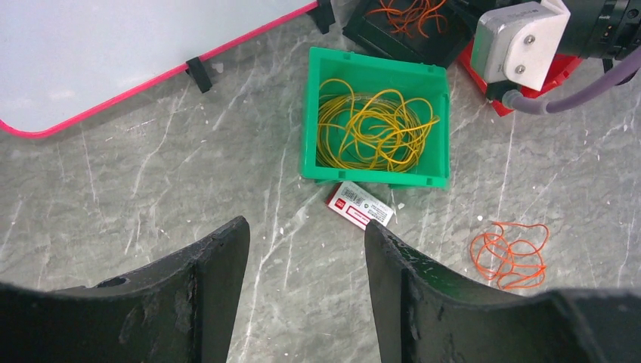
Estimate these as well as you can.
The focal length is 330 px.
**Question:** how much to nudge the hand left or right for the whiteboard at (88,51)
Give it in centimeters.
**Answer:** left 19.6cm

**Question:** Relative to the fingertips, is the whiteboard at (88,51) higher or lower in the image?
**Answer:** higher

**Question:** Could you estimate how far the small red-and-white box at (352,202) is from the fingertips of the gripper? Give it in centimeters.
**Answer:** about 21.5cm

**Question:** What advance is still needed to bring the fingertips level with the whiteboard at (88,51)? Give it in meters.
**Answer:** about 0.182m

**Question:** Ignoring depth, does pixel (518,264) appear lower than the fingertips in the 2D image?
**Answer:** yes

